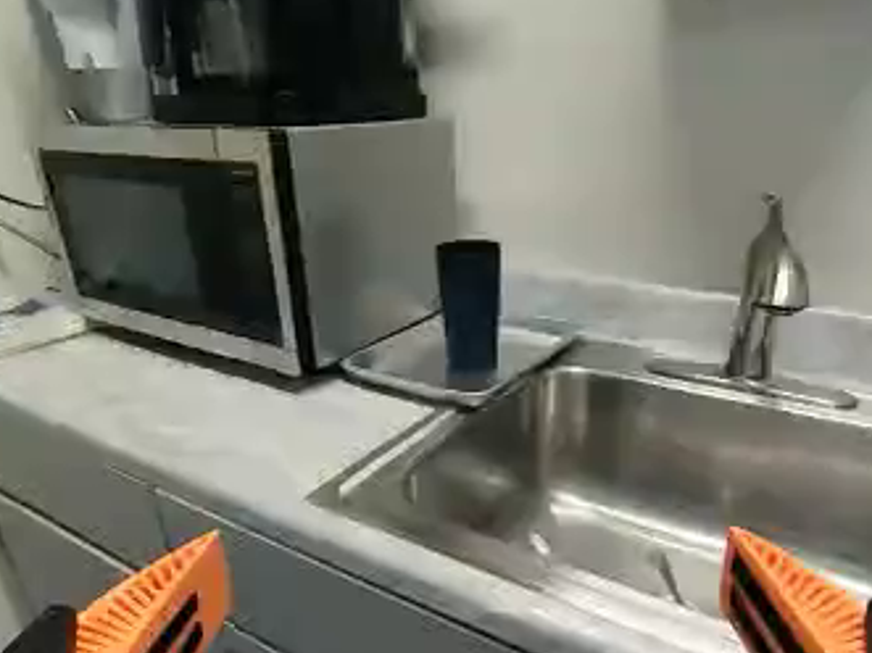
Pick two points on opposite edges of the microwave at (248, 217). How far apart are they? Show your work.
True size ≈ 29.4 cm
Opposite edges: (247, 128), (252, 365)
Apparent size = √((252 − 247)² + (365 − 128)²) = 237 px
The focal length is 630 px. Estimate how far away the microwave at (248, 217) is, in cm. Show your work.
Distance = focal length × true size ÷ apparent size = 630 × 29.4 ÷ 237 = 78.2 cm
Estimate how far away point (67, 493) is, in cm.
84.6
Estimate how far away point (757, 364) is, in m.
0.80
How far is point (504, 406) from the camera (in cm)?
81.7
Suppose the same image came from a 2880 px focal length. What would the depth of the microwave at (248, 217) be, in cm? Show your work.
Distance = focal length × true size ÷ apparent size = 2880 × 29.4 ÷ 237 = 357.3 cm
